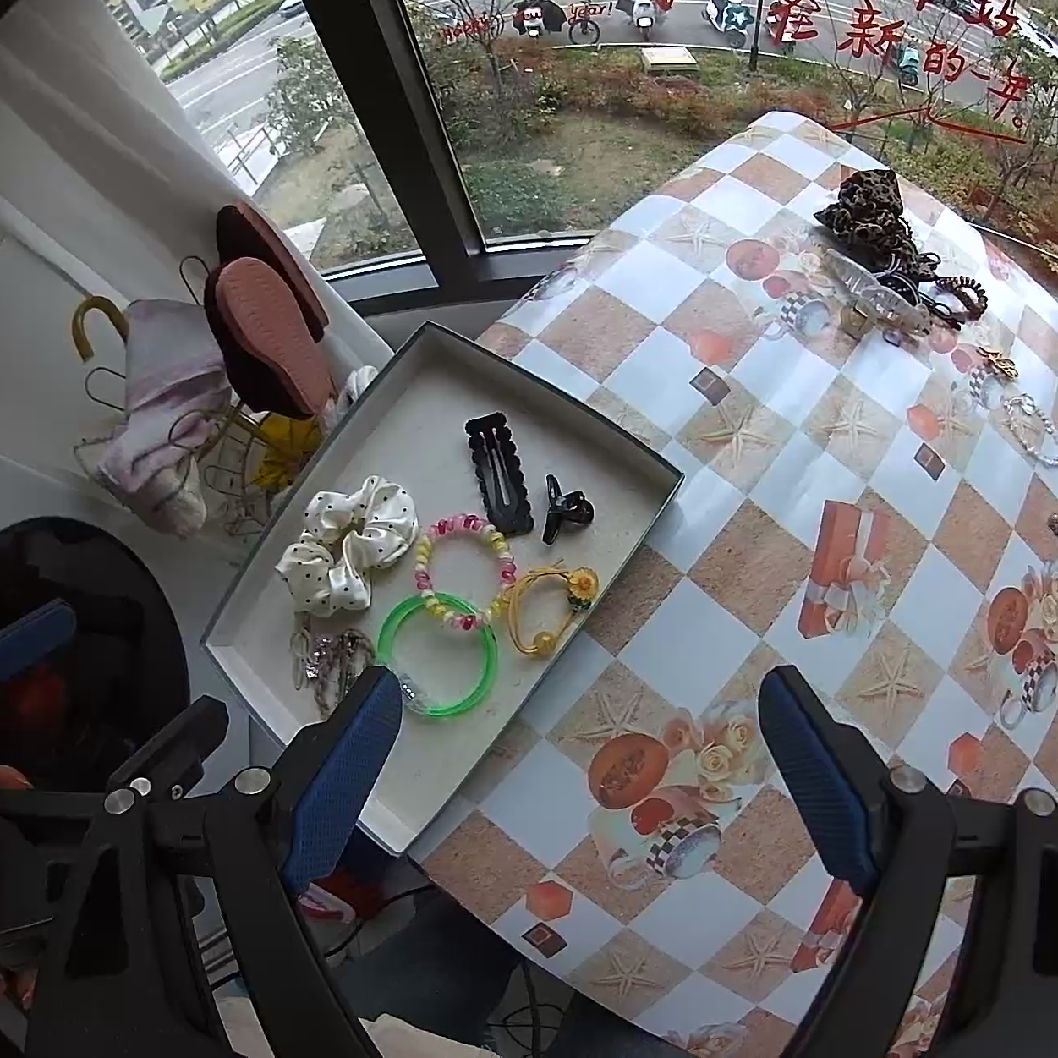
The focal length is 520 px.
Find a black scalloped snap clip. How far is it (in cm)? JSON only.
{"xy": [496, 460], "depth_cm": 33.5}
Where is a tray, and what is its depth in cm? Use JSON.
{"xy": [402, 433], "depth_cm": 35.5}
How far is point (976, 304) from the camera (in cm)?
34.2
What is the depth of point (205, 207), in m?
0.421
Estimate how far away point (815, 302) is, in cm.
36.0
